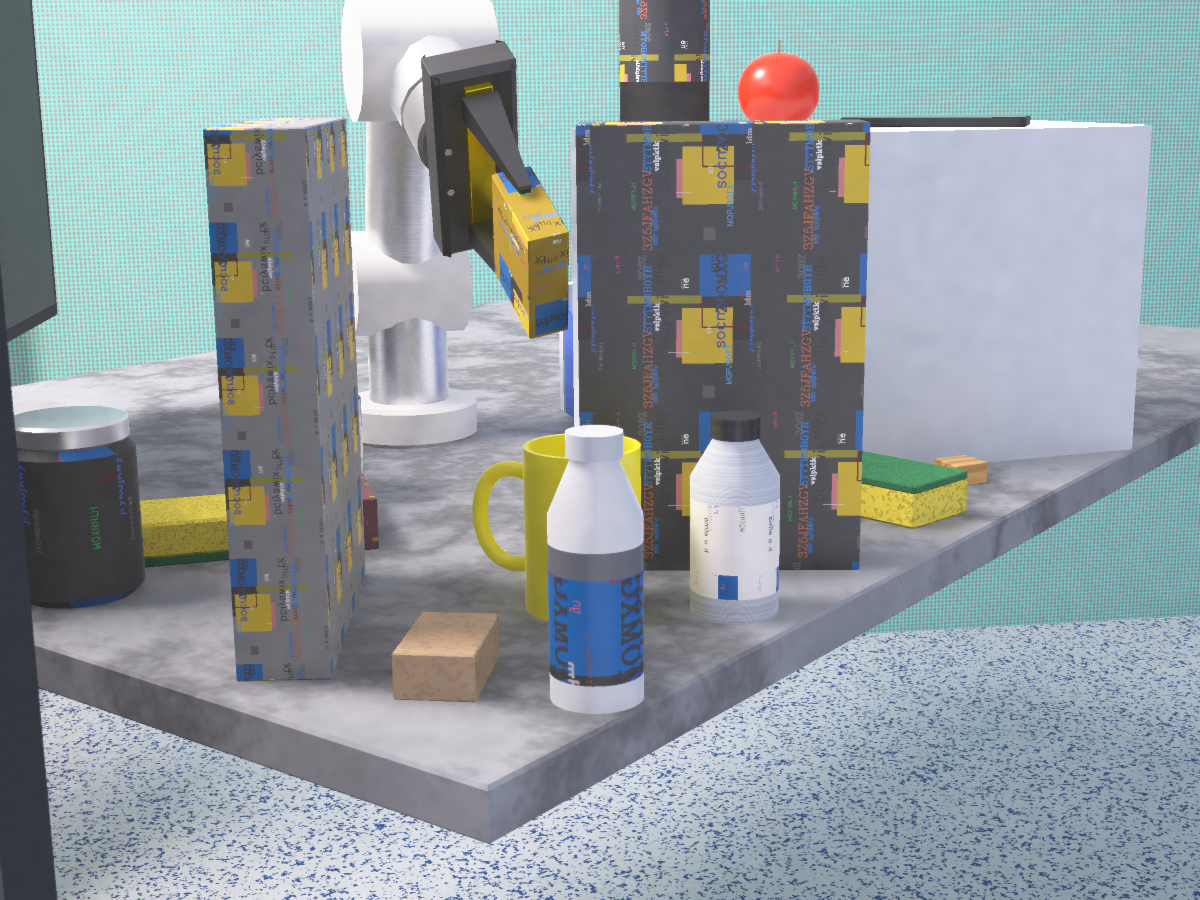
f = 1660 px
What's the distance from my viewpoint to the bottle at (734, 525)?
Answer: The camera is 0.99 meters from the bottle at (734, 525).
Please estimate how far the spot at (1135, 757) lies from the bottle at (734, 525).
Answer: 2.26 meters
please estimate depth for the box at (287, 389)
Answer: Maybe 0.88 meters.
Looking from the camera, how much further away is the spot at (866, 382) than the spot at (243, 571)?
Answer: About 0.46 meters further away.
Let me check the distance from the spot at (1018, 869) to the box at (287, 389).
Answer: Best guess: 2.02 meters.
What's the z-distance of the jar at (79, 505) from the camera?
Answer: Looks like 1.03 meters.
